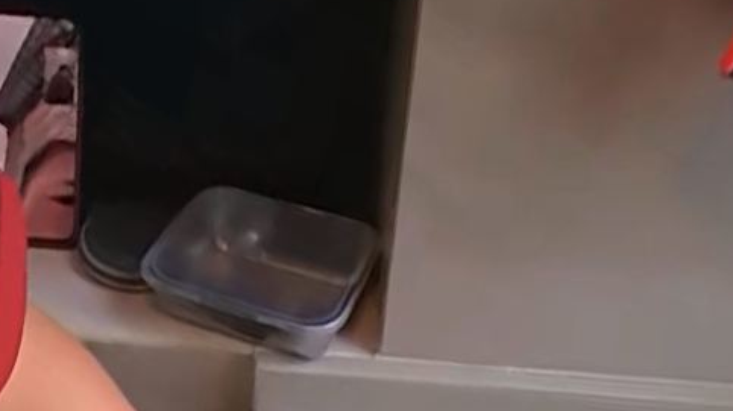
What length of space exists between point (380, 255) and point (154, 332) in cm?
16.5

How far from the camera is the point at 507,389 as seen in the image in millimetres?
543

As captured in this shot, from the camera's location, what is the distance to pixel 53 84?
59.0 cm

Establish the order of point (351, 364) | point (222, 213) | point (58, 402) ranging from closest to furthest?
point (58, 402) < point (351, 364) < point (222, 213)

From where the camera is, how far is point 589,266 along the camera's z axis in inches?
34.55

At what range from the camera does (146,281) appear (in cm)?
55.0

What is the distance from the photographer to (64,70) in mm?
588

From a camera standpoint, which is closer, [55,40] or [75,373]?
[75,373]

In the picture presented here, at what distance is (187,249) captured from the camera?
0.635 metres

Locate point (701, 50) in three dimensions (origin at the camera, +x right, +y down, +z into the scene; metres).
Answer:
(0.187, -0.087, 0.497)

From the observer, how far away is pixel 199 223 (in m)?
0.619

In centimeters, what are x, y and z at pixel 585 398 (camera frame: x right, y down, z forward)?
(13.5, 12.0, 54.8)

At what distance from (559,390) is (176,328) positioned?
249 mm

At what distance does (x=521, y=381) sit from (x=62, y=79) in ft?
1.198

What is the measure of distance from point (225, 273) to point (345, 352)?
0.414 feet

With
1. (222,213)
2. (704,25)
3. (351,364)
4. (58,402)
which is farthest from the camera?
(222,213)

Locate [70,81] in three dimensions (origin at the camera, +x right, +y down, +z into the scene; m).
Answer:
(-0.203, -0.086, 0.586)

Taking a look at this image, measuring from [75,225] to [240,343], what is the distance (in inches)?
6.04

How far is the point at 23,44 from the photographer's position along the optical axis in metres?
0.585

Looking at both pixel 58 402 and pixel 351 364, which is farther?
pixel 351 364

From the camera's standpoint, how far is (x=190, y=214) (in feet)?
2.035

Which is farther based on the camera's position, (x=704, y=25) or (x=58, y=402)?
(x=704, y=25)

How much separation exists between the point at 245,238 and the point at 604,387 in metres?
0.255
